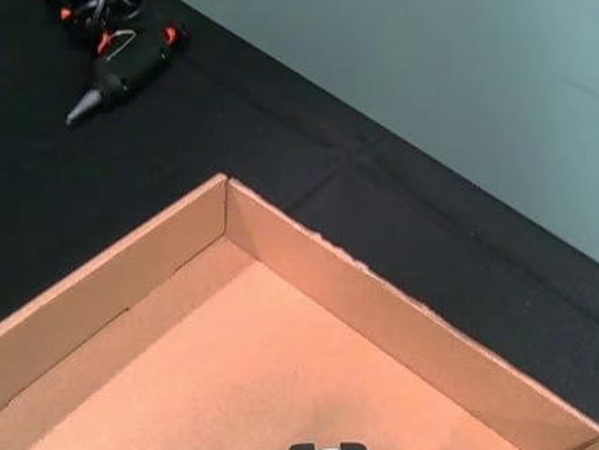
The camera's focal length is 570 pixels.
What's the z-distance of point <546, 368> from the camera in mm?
Roughly 277 mm.
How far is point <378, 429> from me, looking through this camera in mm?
Looks like 239 mm.
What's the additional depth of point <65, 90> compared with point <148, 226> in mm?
That's about 117 mm.
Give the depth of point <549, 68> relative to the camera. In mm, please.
574 mm, roughly.
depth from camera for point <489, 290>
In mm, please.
Point <489, 290> sits about 304 mm away.
